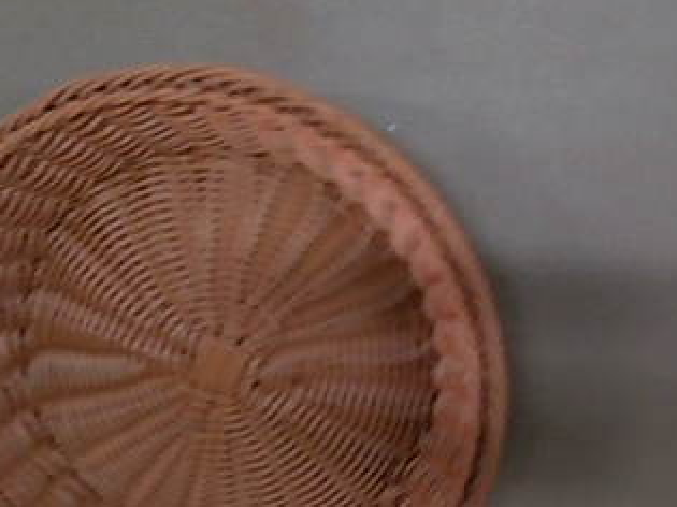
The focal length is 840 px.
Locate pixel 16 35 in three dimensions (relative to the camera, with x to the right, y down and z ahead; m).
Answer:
(-0.158, -0.108, 0.459)

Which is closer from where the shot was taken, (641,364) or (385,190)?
(385,190)

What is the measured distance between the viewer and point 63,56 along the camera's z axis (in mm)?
455

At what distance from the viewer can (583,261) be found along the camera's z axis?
16.16 inches

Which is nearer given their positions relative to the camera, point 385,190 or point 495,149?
point 385,190

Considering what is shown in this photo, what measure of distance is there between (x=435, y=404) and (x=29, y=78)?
26.5 centimetres

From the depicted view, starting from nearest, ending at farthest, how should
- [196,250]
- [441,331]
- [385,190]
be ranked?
1. [385,190]
2. [441,331]
3. [196,250]

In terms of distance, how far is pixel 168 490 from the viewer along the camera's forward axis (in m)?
0.462

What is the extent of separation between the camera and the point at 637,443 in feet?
1.365

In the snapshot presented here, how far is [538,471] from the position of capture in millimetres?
429

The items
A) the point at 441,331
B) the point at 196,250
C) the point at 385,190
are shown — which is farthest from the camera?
the point at 196,250

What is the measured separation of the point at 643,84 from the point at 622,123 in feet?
0.068

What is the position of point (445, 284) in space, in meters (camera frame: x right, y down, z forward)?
(0.050, 0.014, 0.380)

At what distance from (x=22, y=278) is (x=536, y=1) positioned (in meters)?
0.294

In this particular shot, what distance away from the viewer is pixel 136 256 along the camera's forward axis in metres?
0.451

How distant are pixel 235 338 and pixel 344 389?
6.2cm

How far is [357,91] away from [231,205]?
0.279 ft

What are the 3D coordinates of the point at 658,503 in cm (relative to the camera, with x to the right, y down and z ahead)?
(17.1, 13.4, 41.7)

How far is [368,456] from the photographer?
435mm

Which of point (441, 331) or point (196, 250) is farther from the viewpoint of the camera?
point (196, 250)

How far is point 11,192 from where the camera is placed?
42.6 centimetres

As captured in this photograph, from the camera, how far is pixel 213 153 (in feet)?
1.416

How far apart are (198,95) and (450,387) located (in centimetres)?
17.7
